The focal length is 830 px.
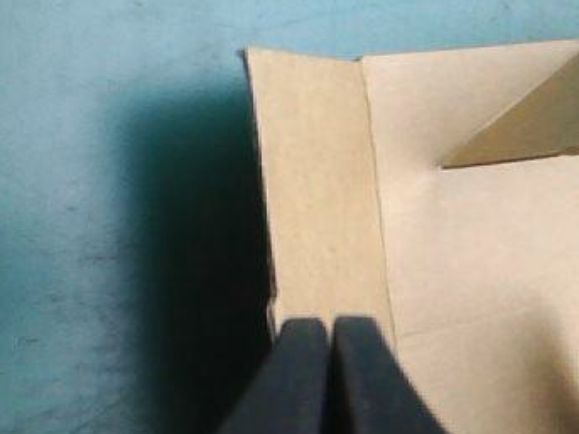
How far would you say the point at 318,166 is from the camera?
23.1 cm

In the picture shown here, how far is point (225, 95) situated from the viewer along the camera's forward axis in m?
0.261

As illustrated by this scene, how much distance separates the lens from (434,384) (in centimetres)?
29.9

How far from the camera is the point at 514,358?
314mm

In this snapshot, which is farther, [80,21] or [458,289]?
[458,289]

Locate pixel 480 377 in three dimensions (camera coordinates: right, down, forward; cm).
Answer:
(7.0, 5.9, 30.8)

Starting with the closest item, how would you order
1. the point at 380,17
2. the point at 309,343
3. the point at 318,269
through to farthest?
the point at 309,343, the point at 318,269, the point at 380,17

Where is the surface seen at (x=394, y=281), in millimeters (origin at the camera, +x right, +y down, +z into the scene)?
(36, 22, 290)

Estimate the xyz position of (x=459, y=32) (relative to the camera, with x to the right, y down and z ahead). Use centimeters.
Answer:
(6.2, -6.7, 29.8)

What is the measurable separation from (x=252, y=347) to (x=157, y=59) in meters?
0.094

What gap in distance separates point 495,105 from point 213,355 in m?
0.137

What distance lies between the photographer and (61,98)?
0.787ft

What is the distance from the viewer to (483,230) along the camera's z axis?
30.6 centimetres

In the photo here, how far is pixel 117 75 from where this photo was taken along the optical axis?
246 millimetres

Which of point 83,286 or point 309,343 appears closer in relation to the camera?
point 309,343

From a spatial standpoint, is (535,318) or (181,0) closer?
(181,0)

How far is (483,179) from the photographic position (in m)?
0.305

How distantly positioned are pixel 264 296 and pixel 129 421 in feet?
0.178

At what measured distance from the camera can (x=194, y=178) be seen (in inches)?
10.15

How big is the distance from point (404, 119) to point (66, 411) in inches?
5.63

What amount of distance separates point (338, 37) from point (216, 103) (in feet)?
0.162

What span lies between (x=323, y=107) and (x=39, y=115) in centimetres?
8.0

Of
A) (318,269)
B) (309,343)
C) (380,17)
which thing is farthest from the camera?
(380,17)
